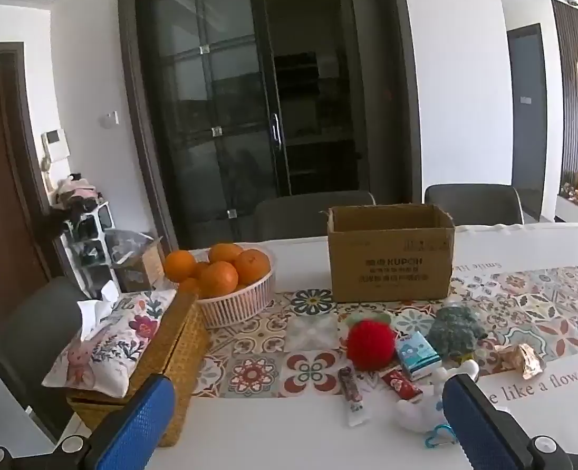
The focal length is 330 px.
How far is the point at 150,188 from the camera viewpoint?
179.4 centimetres

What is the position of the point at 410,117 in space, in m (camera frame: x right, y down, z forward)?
(0.616, -0.636, 1.544)

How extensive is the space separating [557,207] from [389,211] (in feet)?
9.098

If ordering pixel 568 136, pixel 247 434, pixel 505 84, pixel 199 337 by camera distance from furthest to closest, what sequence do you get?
pixel 568 136
pixel 505 84
pixel 199 337
pixel 247 434

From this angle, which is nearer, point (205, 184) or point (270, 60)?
point (270, 60)

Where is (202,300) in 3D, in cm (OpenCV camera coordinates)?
(-15.5, 11.4, 55.6)

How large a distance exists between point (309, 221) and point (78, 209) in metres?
1.434

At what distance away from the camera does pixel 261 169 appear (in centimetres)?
182.7

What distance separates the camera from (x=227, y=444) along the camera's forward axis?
351 mm

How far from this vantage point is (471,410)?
7.6 centimetres

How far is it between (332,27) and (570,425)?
1999mm

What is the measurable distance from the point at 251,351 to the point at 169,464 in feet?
0.798

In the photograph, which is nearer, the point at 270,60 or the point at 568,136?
the point at 270,60

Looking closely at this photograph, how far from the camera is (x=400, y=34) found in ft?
4.568

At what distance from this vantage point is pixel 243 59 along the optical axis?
1.594 m

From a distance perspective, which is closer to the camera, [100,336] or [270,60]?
[100,336]

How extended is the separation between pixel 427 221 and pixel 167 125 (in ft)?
5.338

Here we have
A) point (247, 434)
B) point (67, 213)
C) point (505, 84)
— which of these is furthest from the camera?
point (67, 213)

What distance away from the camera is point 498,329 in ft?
1.518

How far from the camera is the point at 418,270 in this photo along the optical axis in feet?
1.826

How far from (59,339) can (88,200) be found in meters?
1.259

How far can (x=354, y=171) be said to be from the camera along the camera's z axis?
193.4 cm

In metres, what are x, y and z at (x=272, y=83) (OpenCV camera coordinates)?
(-0.098, -0.831, 1.631)
